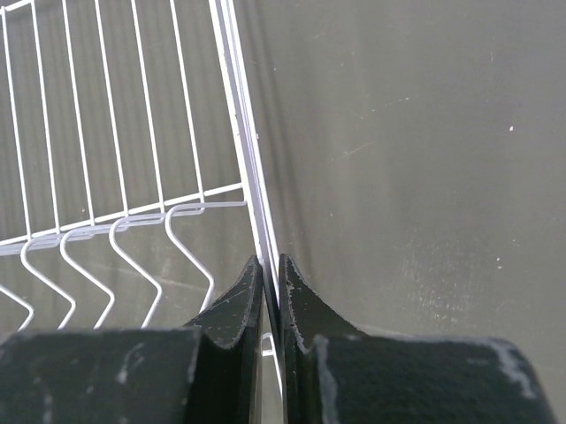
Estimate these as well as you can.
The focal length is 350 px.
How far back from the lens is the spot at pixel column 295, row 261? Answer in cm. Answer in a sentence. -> The spot at pixel column 295, row 261 lies at roughly 24.2cm from the camera.
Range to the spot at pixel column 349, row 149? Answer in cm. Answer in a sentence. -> In this image, the depth of the spot at pixel column 349, row 149 is roughly 23.7cm.
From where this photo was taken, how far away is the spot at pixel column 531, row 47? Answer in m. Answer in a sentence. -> The z-distance from the camera to the spot at pixel column 531, row 47 is 0.218m.
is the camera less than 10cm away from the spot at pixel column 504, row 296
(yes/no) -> No.
